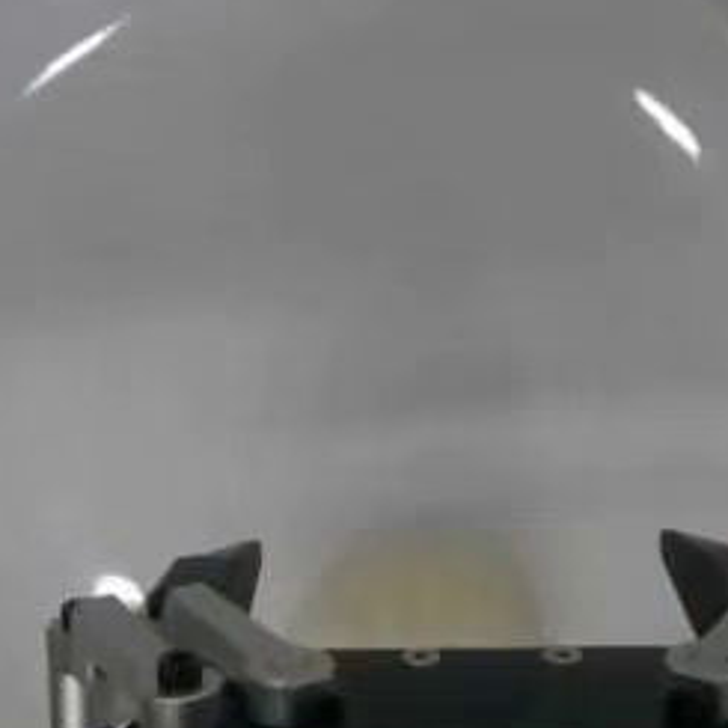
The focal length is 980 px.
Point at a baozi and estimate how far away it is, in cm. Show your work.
Location: (423, 574)
Opposite edges: (316, 589), (530, 589)
Span in pixels = 530 - 316 = 214 px
Physical span ≈ 6.7 cm
Distance from the camera = focal length * physical span / span in pixels = 980 * 6.7 / 214 = 30.7 cm
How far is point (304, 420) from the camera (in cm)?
29.6
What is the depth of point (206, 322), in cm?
29.0
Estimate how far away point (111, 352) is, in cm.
28.5
